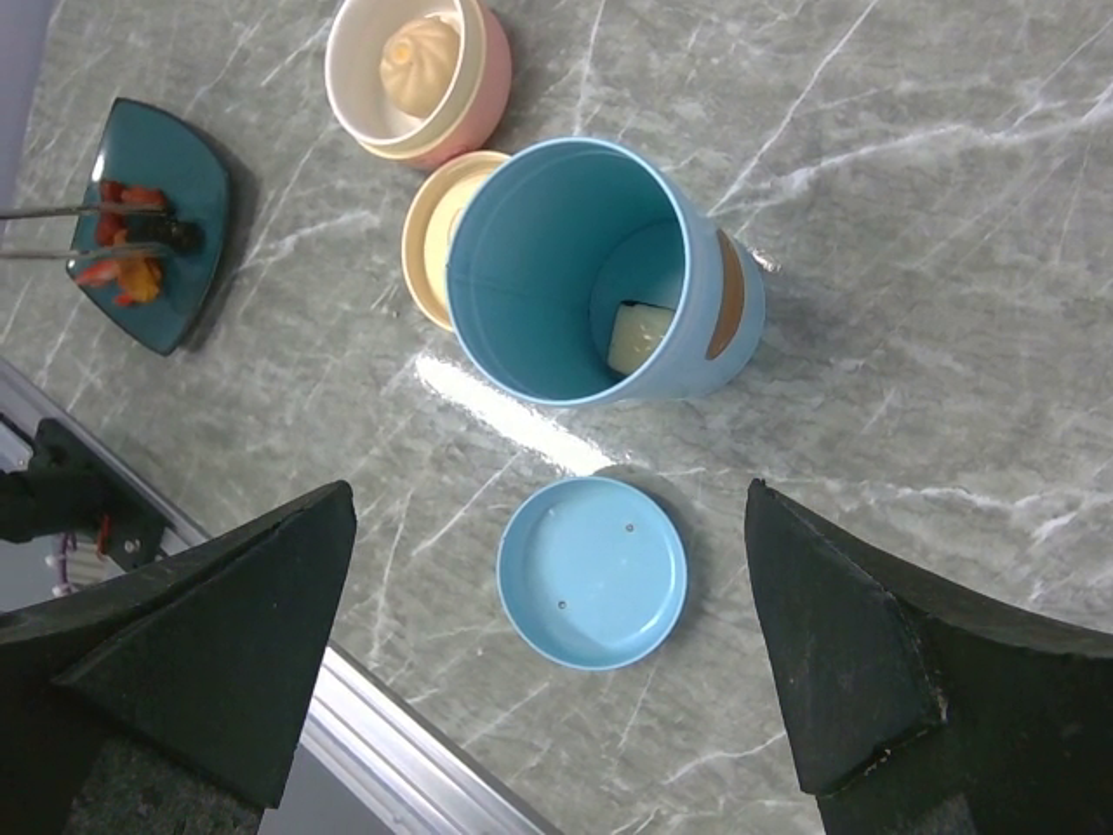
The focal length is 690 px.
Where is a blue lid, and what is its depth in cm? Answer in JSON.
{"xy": [593, 571], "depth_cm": 42.1}
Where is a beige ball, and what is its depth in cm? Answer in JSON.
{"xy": [423, 44], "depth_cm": 41.5}
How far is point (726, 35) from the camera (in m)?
0.386
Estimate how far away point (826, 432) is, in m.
0.372
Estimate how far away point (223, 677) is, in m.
0.095
